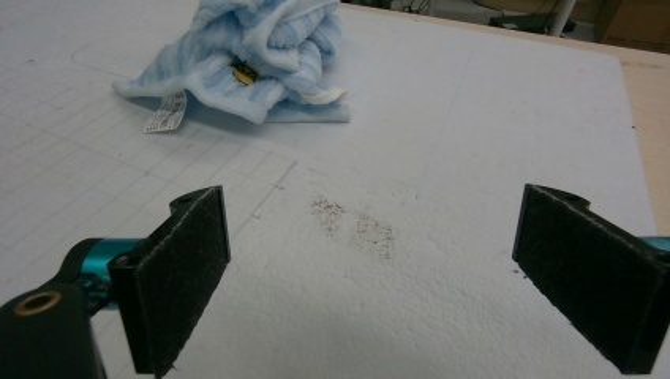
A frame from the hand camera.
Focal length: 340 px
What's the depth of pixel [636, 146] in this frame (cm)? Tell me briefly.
Estimated at 22.2 centimetres.
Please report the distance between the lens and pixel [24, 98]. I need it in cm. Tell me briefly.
The camera is 26.7 centimetres from pixel [24, 98].
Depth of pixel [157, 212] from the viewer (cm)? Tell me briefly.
Roughly 18.6 centimetres.
